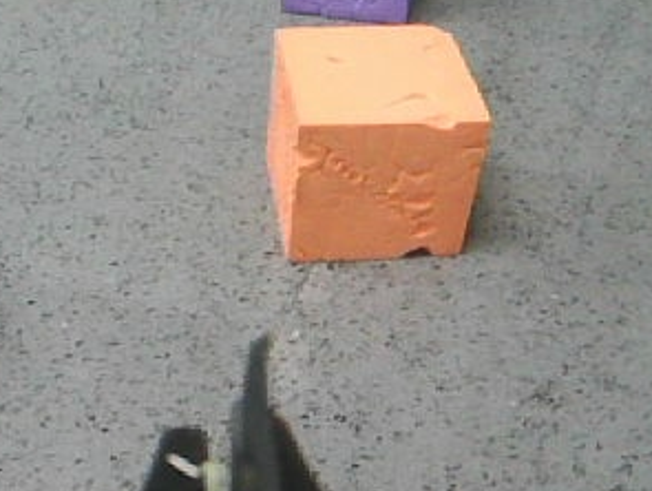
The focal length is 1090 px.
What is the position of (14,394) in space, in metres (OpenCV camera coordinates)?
(-0.095, 0.046, 0.327)

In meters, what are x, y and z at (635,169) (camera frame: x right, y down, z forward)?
(0.119, -0.030, 0.440)

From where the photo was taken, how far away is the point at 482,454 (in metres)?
0.329

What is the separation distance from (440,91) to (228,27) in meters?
0.164

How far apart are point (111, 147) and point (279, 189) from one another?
77 mm

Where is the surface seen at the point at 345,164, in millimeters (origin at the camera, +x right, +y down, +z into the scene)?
(6, -26, 355)

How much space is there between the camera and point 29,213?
1.276 ft

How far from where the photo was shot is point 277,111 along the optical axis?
387 millimetres

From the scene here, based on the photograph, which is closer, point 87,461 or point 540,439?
point 87,461

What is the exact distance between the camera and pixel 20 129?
42.6cm

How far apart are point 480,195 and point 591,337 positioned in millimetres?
76

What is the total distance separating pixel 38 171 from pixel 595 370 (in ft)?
0.692

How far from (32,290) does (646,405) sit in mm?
199

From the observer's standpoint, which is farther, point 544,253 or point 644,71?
point 644,71

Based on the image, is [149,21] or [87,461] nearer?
[87,461]

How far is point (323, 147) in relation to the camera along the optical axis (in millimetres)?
348

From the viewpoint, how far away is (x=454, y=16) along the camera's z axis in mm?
518

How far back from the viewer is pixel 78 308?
356 millimetres

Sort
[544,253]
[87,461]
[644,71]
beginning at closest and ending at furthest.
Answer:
[87,461] < [544,253] < [644,71]

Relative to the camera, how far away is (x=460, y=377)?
35.0cm

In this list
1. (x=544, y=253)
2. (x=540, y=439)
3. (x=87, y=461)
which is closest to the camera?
(x=87, y=461)

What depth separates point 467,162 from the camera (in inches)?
14.29

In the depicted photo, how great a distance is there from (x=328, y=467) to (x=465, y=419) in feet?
0.153
